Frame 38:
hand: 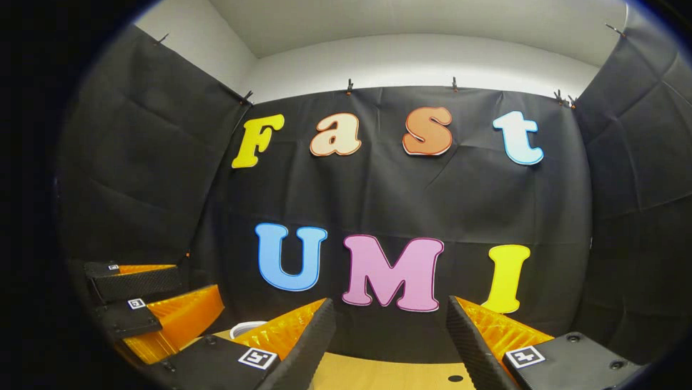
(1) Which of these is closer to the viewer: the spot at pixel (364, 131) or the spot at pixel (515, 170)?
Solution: The spot at pixel (515, 170), by the look of it.
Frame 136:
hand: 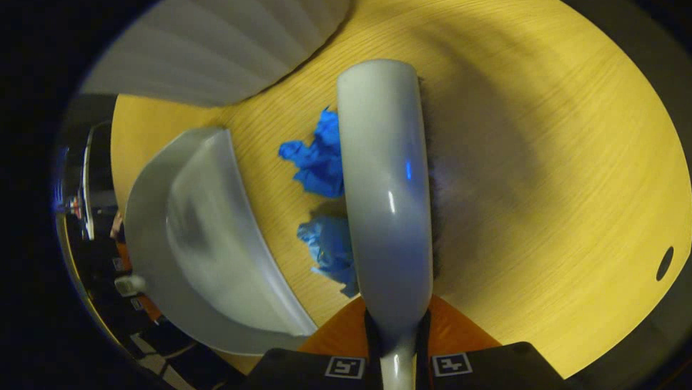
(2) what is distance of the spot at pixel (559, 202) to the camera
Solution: I'd say 10.0cm.
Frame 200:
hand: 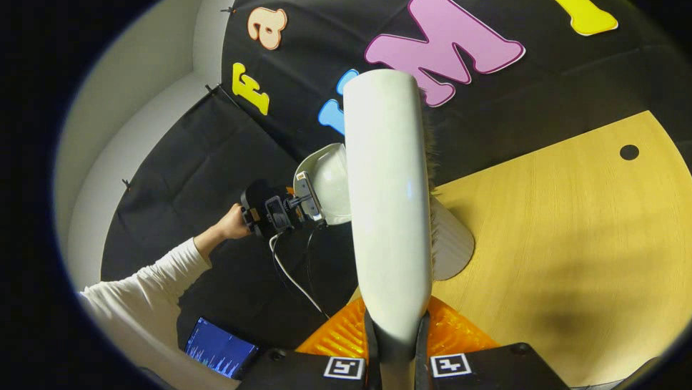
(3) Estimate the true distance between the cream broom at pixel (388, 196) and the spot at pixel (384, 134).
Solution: Around 2.7cm.
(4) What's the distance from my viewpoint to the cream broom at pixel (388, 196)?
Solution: Estimated at 8.9cm.
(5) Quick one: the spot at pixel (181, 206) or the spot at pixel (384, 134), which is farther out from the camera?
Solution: The spot at pixel (181, 206).
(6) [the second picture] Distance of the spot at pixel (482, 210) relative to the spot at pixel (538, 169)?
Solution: My estimate is 4.5cm.
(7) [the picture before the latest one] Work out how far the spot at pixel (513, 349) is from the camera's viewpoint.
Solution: I'd say 4.9cm.
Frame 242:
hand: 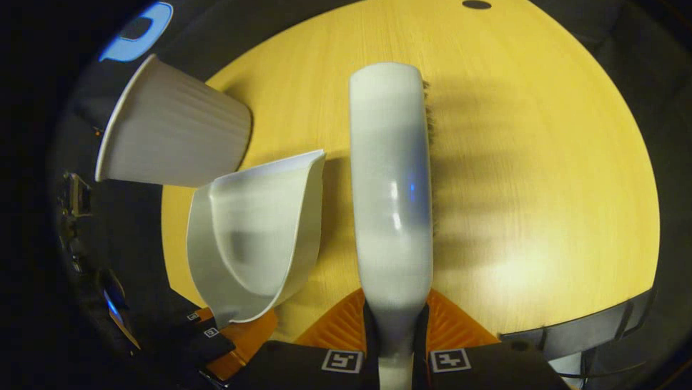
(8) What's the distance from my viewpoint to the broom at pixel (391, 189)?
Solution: That's 9.3cm.
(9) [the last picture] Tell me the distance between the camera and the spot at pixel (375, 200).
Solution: 9.6cm from the camera.
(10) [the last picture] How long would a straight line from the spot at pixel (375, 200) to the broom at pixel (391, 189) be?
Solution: My estimate is 0.8cm.
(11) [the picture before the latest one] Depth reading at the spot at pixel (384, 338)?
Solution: Around 9.1cm.
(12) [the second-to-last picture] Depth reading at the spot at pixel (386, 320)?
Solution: I'd say 9.0cm.
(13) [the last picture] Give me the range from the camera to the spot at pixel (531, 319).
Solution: It's 14.3cm away.
